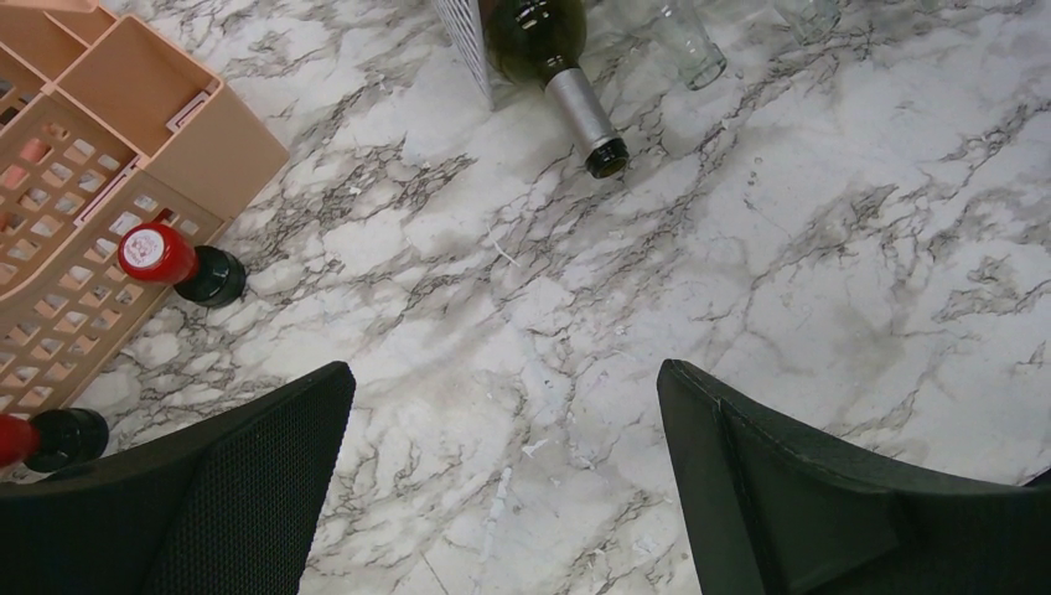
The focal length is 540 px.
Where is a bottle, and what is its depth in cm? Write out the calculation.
Location: (202, 269)
Endpoints: (121, 240), (243, 289)
Size in the image = √((243 − 121)² + (289 − 240)²) = 131 px
Real size ≈ 7.9 cm
Depth = focal length × real size ÷ size in the image = 540 × 7.9 ÷ 131 = 32.6 cm
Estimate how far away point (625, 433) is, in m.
0.35
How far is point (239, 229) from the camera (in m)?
0.39
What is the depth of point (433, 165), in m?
0.40
